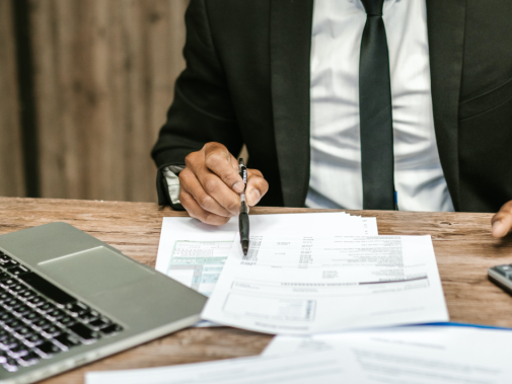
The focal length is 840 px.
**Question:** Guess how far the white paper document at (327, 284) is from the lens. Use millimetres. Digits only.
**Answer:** 809

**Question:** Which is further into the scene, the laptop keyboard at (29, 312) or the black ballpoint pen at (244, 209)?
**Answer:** black ballpoint pen

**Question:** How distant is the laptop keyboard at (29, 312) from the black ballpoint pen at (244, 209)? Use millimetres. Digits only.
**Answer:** 307

